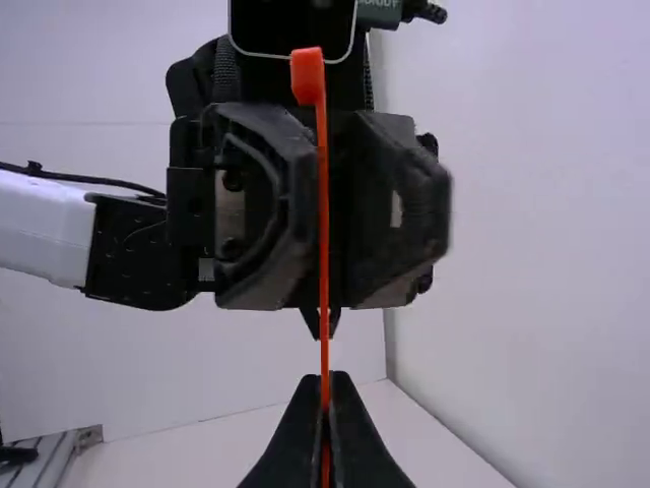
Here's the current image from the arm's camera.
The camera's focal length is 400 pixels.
camera depth of pixel (588, 223): 47.0 cm.
pixel (540, 314) depth estimate: 54.7 cm.
3D dist pixel (282, 338) to pixel (584, 216): 60.8 cm.
range to pixel (584, 216): 47.4 cm.
depth diff pixel (4, 257) - pixel (335, 395): 13.8 cm.
pixel (335, 395) to pixel (540, 314) straight line: 55.7 cm.
